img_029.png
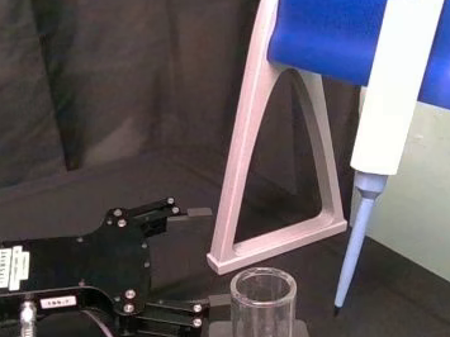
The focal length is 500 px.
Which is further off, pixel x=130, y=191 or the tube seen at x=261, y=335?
pixel x=130, y=191
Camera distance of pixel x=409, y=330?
43 centimeters
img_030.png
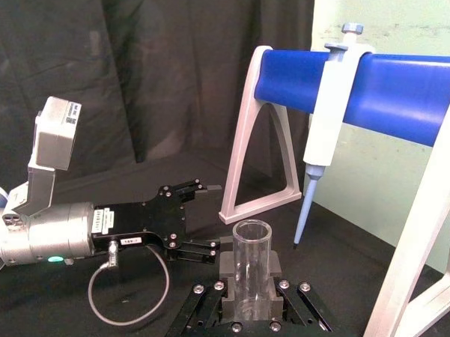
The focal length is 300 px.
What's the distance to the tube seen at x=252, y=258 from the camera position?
13 centimeters
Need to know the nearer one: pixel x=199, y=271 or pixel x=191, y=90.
pixel x=199, y=271
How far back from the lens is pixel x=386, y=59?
27 centimeters
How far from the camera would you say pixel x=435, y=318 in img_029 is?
44 centimeters
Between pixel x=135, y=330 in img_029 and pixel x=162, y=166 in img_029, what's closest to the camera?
pixel x=135, y=330 in img_029
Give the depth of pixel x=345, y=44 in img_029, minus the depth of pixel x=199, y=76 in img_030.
-39 centimeters
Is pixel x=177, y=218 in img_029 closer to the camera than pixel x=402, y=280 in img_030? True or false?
false
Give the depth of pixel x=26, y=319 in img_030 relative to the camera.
35 centimeters
